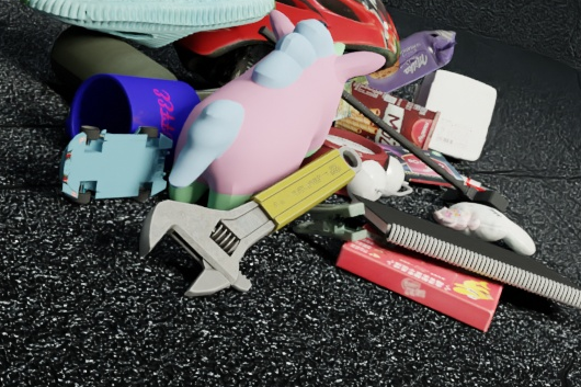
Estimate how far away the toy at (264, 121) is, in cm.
85.0
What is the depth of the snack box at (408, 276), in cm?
84.6
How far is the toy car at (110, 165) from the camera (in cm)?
77.5
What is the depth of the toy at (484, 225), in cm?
103.3
